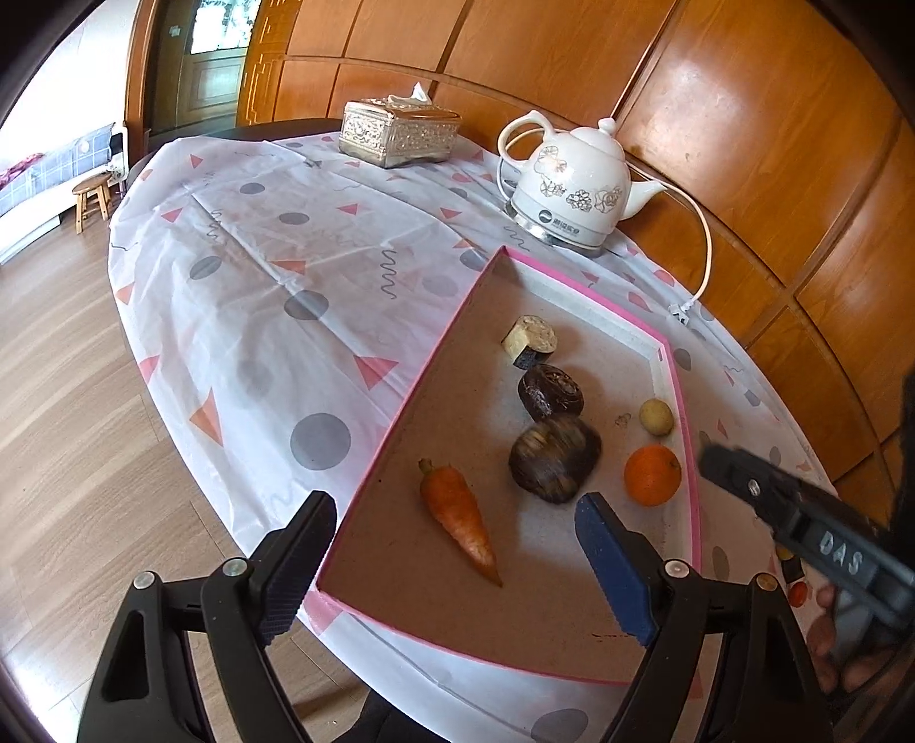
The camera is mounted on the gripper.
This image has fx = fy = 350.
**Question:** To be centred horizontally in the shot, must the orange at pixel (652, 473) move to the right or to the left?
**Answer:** left

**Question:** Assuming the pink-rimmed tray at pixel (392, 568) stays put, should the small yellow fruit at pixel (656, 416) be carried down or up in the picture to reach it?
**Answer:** down

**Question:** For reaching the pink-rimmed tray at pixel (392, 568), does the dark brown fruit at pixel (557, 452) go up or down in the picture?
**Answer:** down

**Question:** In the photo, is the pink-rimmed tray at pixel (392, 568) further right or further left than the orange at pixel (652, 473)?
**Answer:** left

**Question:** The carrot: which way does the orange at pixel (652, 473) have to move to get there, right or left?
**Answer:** left

